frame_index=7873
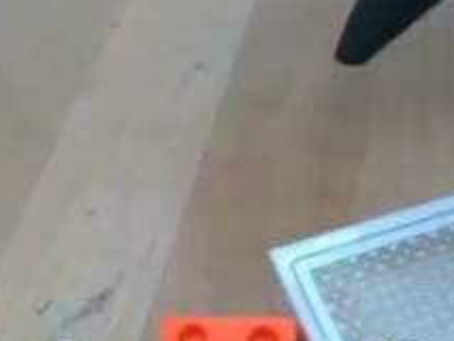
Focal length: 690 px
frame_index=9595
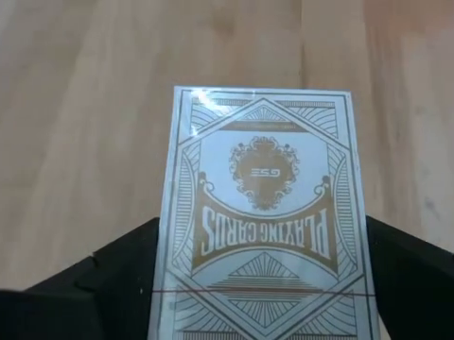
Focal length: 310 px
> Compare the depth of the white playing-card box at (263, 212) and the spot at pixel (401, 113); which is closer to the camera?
white playing-card box at (263, 212)
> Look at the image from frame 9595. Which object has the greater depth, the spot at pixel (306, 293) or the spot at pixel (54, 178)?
spot at pixel (54, 178)
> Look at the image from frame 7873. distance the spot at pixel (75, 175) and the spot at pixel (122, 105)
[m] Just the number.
0.032
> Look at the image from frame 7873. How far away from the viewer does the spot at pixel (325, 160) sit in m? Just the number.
0.216
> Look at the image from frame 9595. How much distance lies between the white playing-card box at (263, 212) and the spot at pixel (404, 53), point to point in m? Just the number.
0.191
